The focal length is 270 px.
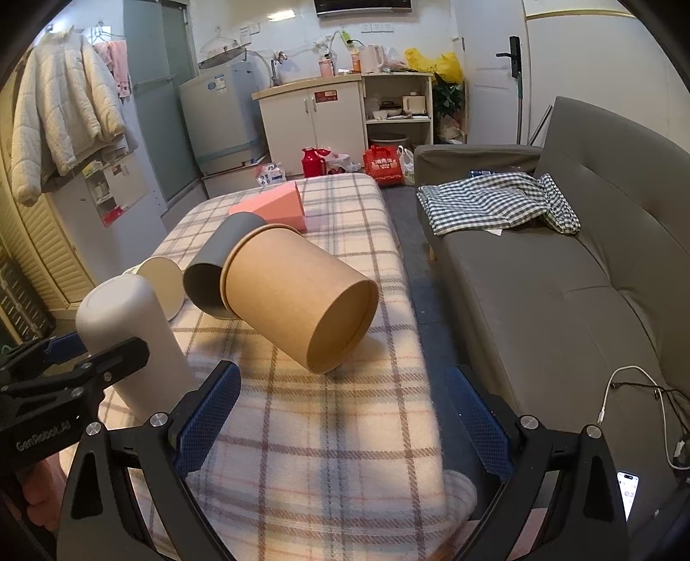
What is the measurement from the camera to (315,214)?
378 mm

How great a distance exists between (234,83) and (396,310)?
1.908 metres

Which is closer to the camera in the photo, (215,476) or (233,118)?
(215,476)

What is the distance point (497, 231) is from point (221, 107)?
1.815 metres

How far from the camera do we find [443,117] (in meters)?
1.638

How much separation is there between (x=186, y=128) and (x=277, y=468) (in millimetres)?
2223

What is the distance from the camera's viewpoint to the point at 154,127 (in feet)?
3.750

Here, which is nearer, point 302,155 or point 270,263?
point 270,263

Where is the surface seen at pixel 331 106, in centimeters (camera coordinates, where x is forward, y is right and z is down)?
(148.0, -9.1, -122.6)

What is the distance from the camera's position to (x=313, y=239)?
32.8cm

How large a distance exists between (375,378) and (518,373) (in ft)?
1.098

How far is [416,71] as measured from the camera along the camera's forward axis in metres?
1.365

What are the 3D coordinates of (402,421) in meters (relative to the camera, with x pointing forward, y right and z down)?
(0.155, 0.037, 0.086)

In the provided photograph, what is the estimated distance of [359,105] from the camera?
147.2 centimetres

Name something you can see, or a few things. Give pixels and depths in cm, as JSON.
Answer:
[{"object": "white cup", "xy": [129, 328], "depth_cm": 11.5}, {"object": "brown cup", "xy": [297, 302], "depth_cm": 15.1}, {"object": "cream cup", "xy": [166, 280], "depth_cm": 24.4}, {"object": "checked cloth", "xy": [497, 200], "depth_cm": 69.2}, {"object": "plaid table", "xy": [327, 452], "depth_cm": 14.5}, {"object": "sofa", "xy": [560, 302], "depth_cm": 44.3}]

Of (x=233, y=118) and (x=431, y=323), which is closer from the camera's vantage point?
(x=431, y=323)

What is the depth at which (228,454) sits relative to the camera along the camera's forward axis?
0.146 meters

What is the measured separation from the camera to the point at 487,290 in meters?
0.507
